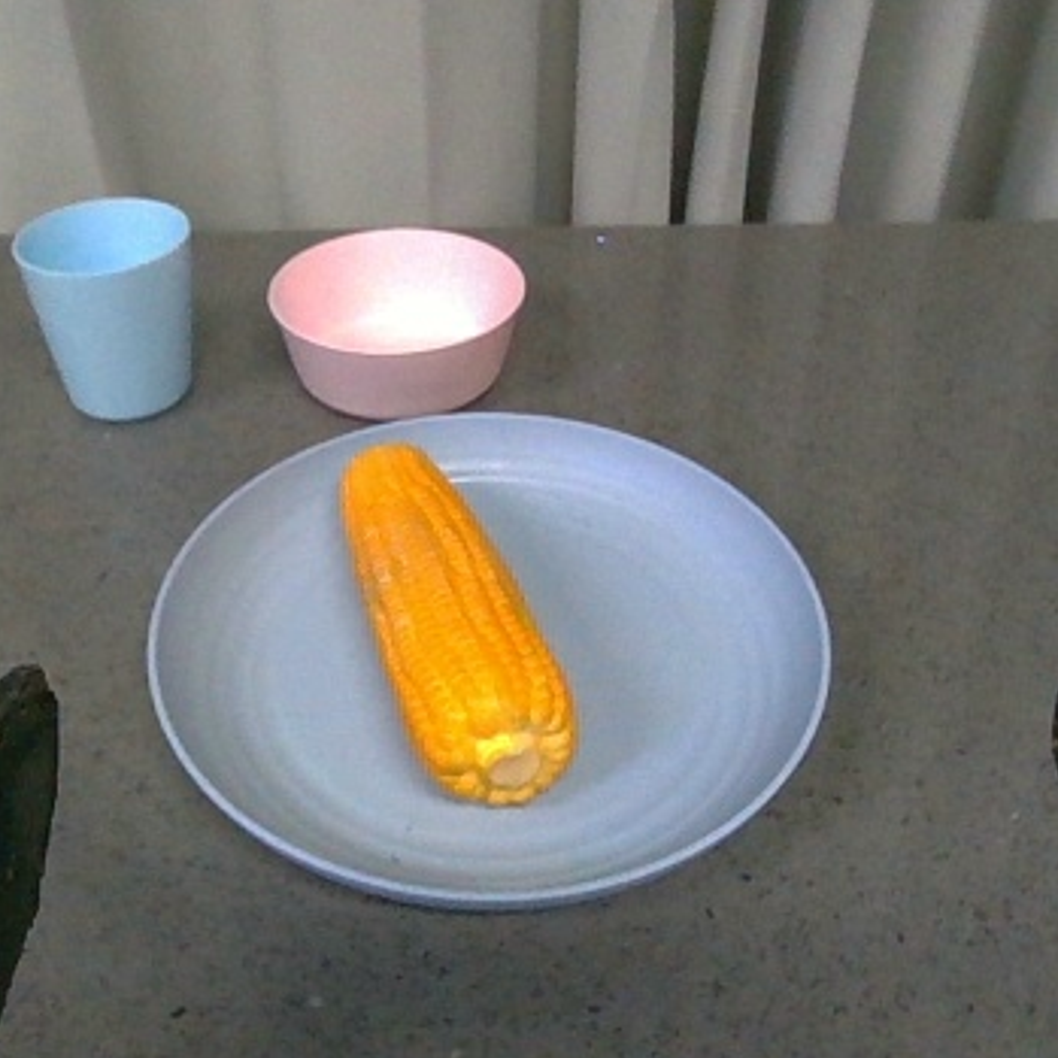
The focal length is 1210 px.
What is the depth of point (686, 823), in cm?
35.4
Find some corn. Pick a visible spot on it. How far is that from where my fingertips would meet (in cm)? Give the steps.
Where the fingertips would meet: at (547, 694), depth ≈ 10.0 cm
Corn: at (453, 619), depth ≈ 37.1 cm
Ahead = object depth − fingertip depth = 37.1 − 10.0 = 27.1 cm
Right of the fingertips ≈ -0.8 cm
Down from the fingertips ≈ 3.8 cm
Straight-line distance = √(ahead² + right² + down²) = √(27.1² + (-0.8)² + 3.8²) = 27.4 cm
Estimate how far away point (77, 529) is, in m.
0.491
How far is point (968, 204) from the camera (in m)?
0.754
